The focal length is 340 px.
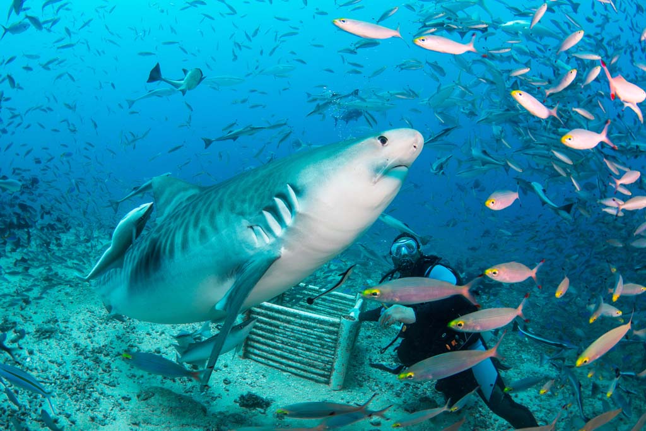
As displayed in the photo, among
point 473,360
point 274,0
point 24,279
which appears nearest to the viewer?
point 473,360

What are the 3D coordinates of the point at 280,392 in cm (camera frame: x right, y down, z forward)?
(-53, 219, 424)

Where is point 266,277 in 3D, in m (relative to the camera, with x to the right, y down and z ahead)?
(-0.35, 0.38, 2.12)

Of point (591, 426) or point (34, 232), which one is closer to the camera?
point (591, 426)

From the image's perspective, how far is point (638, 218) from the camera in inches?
318

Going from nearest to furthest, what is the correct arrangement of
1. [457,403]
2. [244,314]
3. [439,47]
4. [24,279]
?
[457,403] < [439,47] < [244,314] < [24,279]

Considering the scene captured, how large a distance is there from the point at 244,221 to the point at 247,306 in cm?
64

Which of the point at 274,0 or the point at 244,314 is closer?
the point at 244,314

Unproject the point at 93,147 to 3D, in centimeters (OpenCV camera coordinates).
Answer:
(-958, -284, 1428)

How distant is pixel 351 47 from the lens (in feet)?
35.4

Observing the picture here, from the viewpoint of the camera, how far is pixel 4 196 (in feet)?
50.5

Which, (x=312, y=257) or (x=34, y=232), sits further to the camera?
(x=34, y=232)

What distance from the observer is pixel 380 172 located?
70.4 inches

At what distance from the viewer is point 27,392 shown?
3.36 metres

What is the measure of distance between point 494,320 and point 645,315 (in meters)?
6.18

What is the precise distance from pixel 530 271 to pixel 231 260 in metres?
2.77

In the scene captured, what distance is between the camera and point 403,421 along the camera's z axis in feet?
8.64

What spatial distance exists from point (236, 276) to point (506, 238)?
14014 millimetres

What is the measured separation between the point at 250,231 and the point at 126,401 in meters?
2.87

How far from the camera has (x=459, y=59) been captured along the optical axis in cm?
861

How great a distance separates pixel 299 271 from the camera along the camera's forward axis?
2166 mm

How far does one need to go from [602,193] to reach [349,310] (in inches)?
225

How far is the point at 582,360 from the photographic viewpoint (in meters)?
2.83
